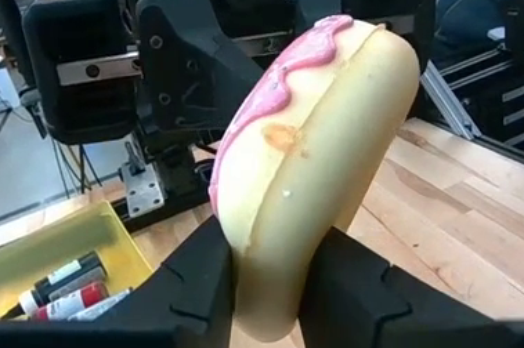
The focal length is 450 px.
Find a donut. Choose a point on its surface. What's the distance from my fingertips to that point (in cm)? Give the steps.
Where the fingertips would meet: pixel (263, 224), depth ≈ 11.0 cm
Donut: pixel (318, 120), depth ≈ 7.9 cm
Forward = object depth - fingertip depth = 7.9 - 11.0 = -3.1 cm
Right of the fingertips ≈ 0.7 cm
Down from the fingertips ≈ -2.4 cm
Total distance = √(forward² + right² + down²) = √((-3.1)² + 0.7² + (-2.4)²) = 4.0 cm
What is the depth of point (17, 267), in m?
0.54
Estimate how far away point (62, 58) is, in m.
0.19
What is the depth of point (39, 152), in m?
3.70
